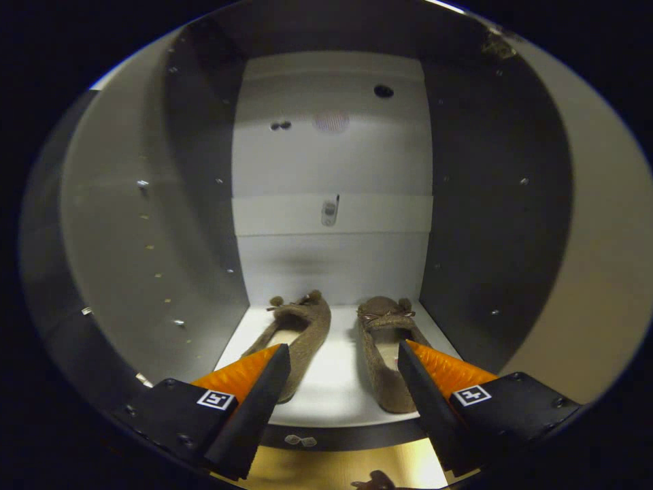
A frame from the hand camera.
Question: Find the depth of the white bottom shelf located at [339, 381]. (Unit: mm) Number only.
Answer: 216

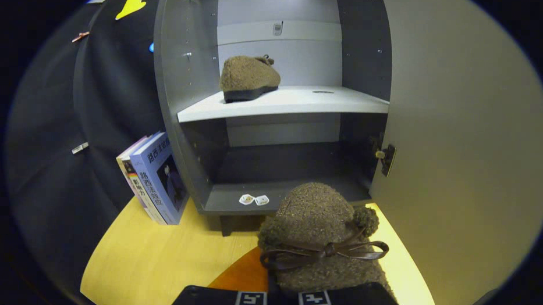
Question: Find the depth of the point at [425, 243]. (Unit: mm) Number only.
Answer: 157

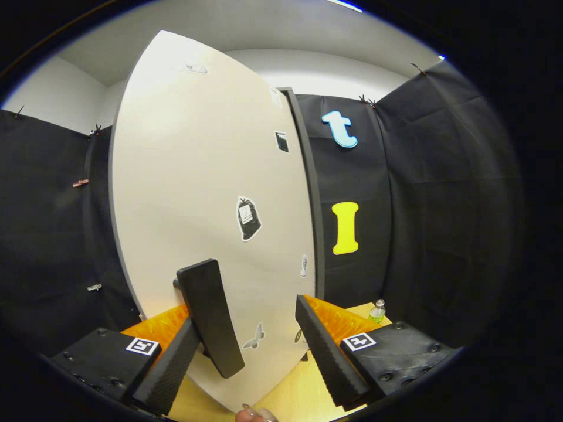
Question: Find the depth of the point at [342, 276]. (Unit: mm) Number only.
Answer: 964

